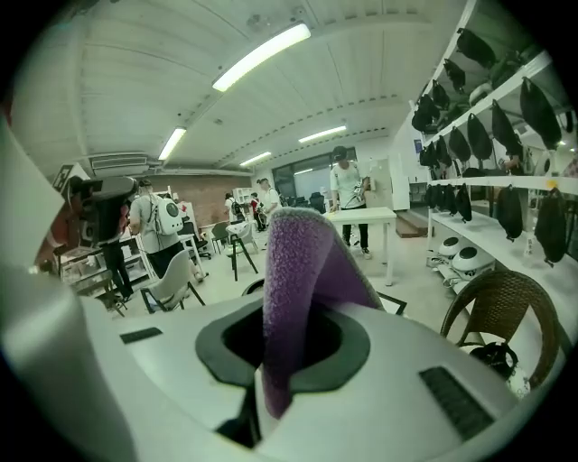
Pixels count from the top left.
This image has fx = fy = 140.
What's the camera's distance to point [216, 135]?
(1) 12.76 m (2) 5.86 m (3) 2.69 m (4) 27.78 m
3
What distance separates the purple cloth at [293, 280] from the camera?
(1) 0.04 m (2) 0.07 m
2
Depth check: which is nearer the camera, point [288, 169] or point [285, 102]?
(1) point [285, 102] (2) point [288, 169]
1
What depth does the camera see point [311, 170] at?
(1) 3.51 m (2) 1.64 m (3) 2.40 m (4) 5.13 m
4
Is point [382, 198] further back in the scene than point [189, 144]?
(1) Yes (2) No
1
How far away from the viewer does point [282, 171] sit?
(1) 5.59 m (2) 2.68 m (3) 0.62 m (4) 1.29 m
1
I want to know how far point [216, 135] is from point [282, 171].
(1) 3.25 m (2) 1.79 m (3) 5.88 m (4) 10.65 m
1
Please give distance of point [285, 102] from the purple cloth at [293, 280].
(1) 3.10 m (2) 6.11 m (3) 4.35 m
1
